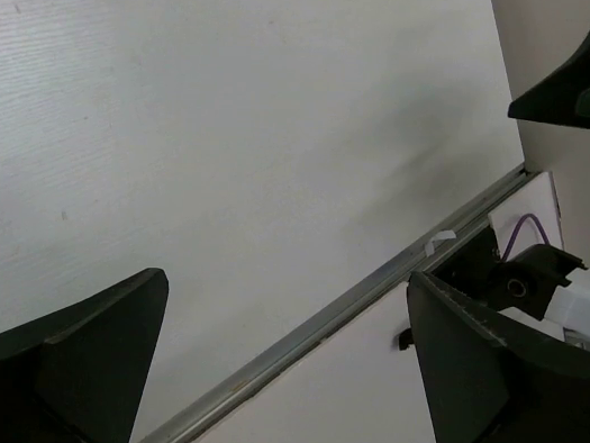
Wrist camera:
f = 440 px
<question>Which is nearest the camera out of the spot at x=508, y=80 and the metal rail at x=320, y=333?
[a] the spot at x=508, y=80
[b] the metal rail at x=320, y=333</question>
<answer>b</answer>
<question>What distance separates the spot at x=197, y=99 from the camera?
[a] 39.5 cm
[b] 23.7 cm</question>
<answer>a</answer>
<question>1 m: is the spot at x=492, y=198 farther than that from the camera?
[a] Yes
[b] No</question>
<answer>b</answer>
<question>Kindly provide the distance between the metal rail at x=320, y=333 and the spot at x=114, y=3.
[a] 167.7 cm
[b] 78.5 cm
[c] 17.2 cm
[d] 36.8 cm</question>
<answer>d</answer>
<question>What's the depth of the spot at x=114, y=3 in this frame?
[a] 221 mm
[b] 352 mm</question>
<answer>b</answer>
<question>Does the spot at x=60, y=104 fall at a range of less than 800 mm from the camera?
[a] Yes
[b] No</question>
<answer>a</answer>
